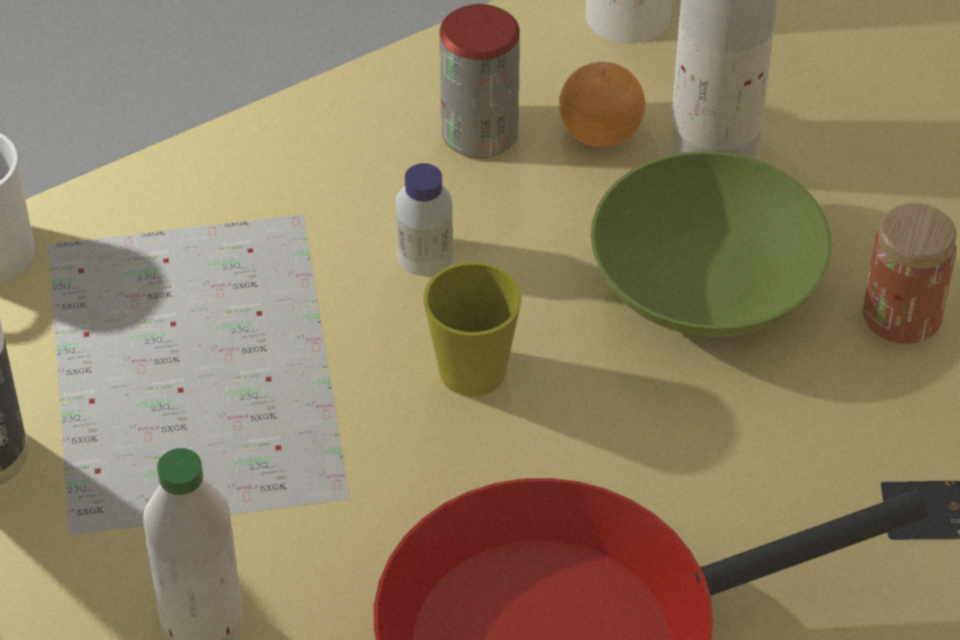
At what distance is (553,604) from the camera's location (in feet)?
6.084

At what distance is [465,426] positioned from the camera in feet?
6.453

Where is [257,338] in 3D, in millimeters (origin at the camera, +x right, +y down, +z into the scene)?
(-176, 15, 2025)

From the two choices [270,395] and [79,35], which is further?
[79,35]

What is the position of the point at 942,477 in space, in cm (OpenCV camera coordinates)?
(35.1, 11.9, 193.5)

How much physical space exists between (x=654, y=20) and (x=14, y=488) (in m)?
0.707

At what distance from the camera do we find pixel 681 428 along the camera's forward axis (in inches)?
77.39

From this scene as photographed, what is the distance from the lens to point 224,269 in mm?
2073

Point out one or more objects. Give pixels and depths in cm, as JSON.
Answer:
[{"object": "bowl", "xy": [710, 243], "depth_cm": 208.6}]

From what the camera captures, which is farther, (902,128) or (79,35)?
(79,35)

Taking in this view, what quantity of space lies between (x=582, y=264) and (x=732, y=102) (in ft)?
0.585

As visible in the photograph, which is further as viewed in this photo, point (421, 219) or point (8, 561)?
point (421, 219)

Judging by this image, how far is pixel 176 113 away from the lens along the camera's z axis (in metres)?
3.241

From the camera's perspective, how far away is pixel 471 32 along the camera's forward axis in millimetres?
2078

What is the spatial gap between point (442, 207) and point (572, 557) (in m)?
0.315

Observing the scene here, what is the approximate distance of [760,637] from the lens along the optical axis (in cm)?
184.1

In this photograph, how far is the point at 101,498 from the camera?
1922 mm

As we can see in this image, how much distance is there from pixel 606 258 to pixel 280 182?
292 millimetres
